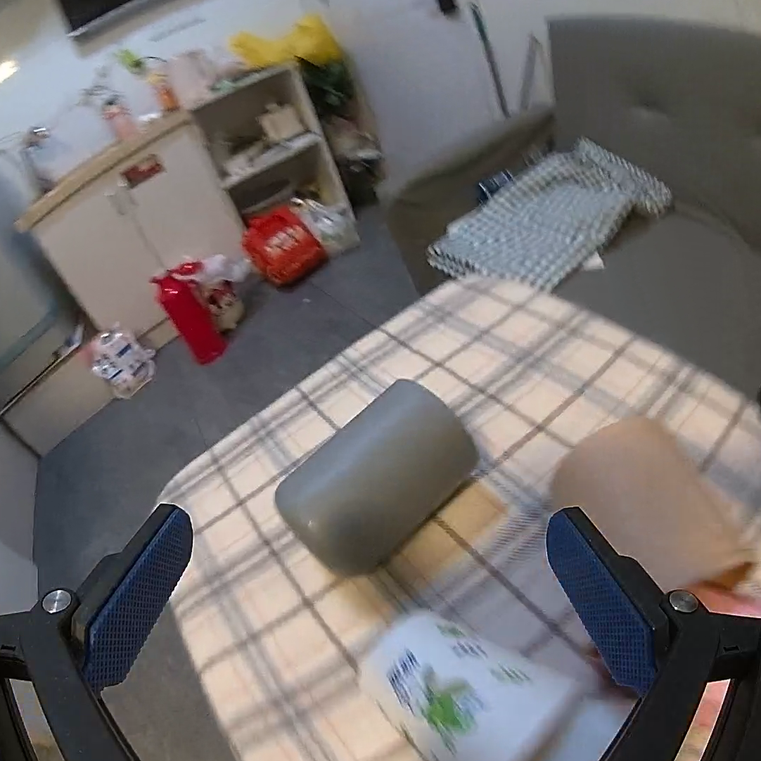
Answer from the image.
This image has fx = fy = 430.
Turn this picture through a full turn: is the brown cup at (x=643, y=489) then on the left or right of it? Right.
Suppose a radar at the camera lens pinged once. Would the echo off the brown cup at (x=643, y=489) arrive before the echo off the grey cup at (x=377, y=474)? Yes.
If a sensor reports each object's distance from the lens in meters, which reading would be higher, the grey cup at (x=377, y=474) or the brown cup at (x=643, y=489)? The grey cup.
